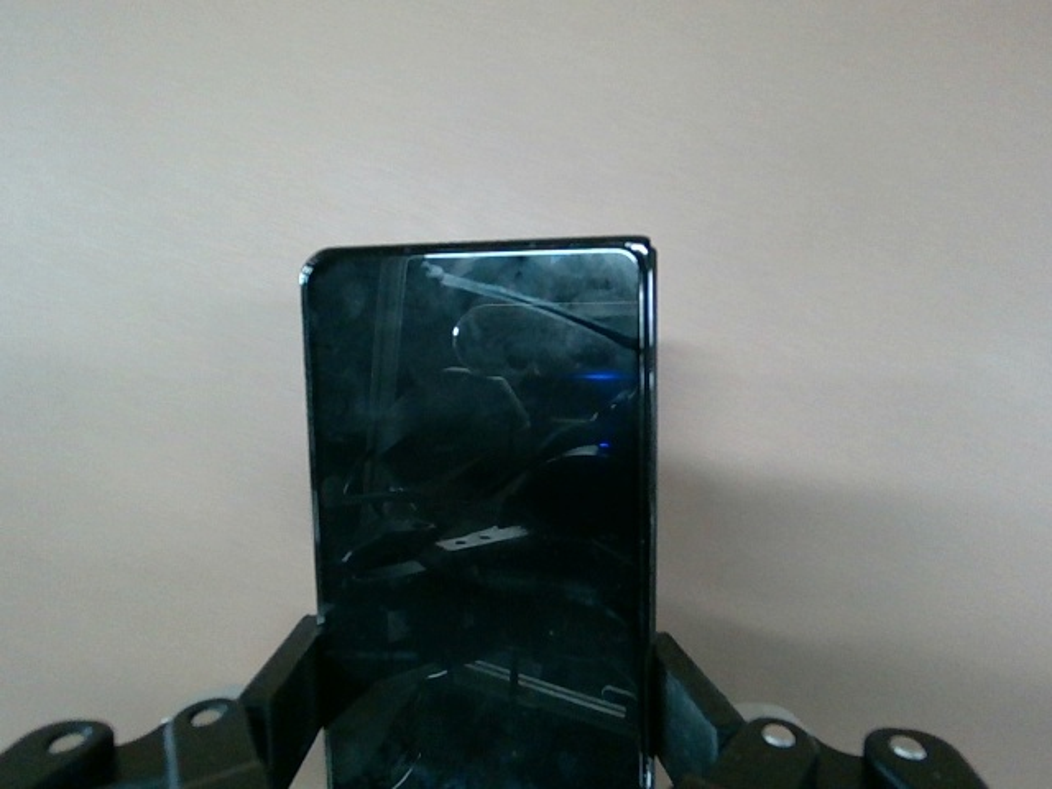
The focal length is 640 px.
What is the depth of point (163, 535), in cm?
21.2
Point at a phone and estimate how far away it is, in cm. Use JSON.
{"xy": [480, 373], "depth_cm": 12.3}
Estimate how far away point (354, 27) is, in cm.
20.4
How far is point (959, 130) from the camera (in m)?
0.197
